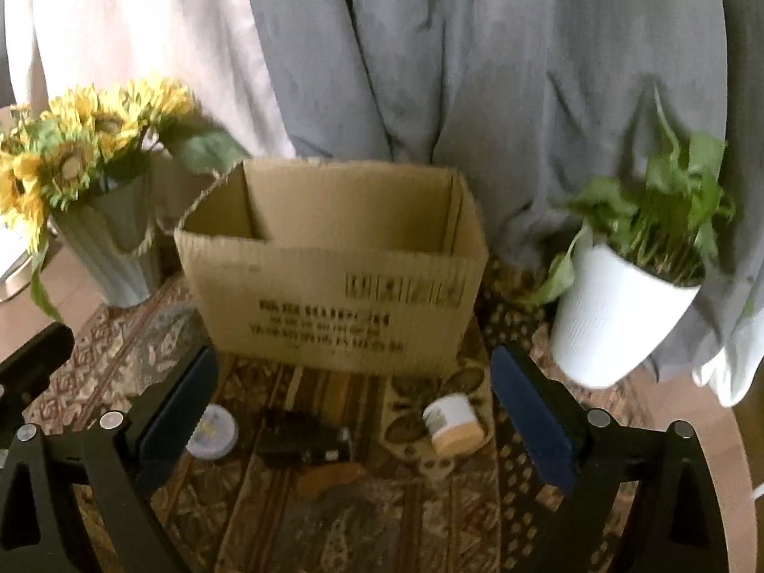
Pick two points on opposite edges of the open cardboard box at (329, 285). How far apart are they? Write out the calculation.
Physical size ≈ 20.4 cm
Opposite edges: (326, 370), (335, 161)
Apparent size = sqrt((335 - 326)^2 + (370 - 161)^2) = 209 px
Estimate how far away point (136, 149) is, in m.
0.325
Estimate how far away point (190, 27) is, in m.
0.301
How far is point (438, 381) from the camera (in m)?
0.304
